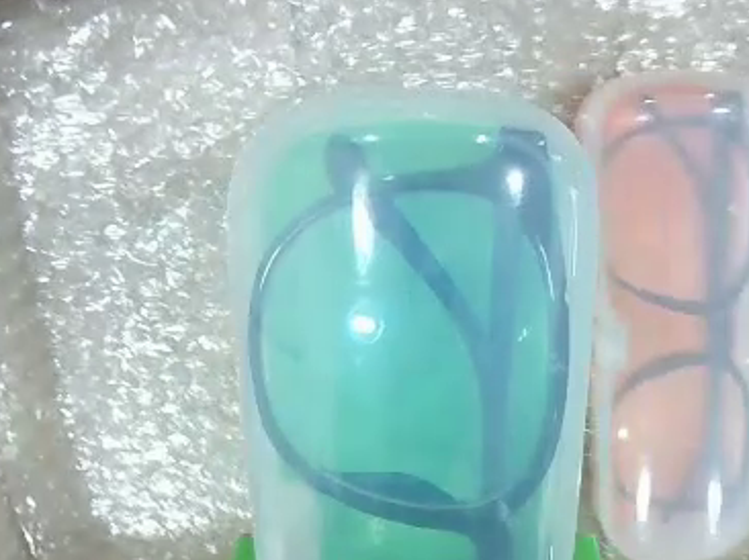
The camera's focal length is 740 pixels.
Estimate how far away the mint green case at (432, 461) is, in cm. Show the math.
Actual size ≈ 5.2 cm
Endpoints: (250, 461), (578, 461)
Size in the image = 578 - 250 = 328 px
Distance from the camera = focal length * actual size / size in the image = 740 * 5.2 / 328 = 11.7 cm
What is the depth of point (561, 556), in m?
0.120
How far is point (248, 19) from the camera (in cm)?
18.1
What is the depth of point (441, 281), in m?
0.106
